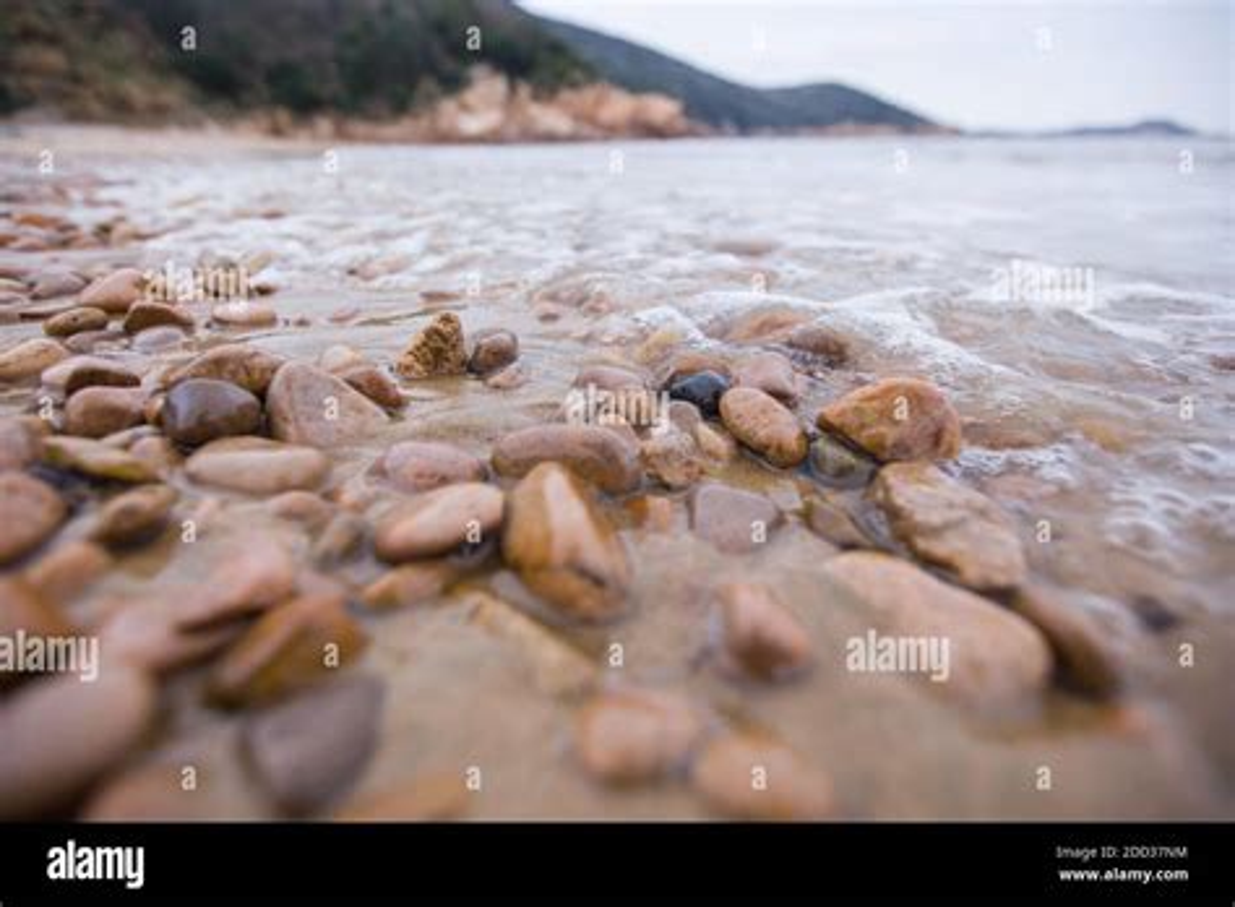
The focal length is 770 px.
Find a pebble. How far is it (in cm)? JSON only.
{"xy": [954, 619], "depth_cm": 23.8}
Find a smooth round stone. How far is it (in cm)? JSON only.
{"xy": [566, 546], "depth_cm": 25.2}
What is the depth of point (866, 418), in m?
0.340
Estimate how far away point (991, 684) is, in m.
0.223
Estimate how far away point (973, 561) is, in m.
0.263
